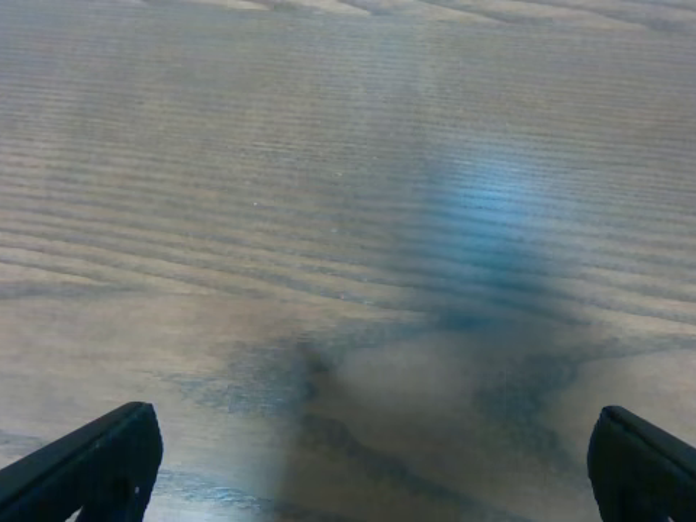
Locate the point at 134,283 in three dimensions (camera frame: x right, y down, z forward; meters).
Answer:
(-0.090, 0.010, 0.202)

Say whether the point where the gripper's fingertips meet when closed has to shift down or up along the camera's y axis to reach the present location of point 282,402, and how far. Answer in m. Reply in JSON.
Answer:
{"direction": "down", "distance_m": 0.019}

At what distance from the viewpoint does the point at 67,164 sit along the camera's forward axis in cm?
23.2

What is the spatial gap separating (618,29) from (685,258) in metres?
0.143

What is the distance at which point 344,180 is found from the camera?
0.219 metres

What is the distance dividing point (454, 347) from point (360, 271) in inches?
1.95

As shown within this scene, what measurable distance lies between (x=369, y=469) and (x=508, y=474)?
49 mm

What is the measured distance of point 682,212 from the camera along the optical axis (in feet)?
0.664

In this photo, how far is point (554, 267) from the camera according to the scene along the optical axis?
0.638ft

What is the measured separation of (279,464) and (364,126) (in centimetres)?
15.7

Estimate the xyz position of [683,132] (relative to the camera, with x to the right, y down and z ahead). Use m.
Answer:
(0.165, -0.063, 0.221)

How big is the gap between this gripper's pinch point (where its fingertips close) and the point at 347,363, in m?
0.087

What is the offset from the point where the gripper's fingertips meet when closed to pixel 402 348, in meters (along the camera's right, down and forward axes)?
(0.018, 0.000, 0.088)

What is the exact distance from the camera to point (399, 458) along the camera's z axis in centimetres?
16.6

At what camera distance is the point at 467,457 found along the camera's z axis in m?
0.165

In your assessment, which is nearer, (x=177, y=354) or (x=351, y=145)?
(x=177, y=354)

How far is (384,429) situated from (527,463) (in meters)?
0.052

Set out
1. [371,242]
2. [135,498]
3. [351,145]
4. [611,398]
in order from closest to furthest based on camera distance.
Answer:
1. [135,498]
2. [611,398]
3. [371,242]
4. [351,145]

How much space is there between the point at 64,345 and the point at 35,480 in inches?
5.72

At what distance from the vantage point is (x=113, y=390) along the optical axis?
18.3 cm

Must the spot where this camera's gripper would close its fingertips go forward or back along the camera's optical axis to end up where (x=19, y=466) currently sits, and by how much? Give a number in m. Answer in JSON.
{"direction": "back", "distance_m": 0.026}

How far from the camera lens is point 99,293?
20.1cm

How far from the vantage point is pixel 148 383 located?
0.183 metres

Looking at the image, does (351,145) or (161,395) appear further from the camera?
(351,145)

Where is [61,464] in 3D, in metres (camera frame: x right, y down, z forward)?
(-0.041, 0.030, 0.070)

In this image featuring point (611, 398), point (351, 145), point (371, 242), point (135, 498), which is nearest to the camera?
point (135, 498)

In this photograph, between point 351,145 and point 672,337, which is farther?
point 351,145
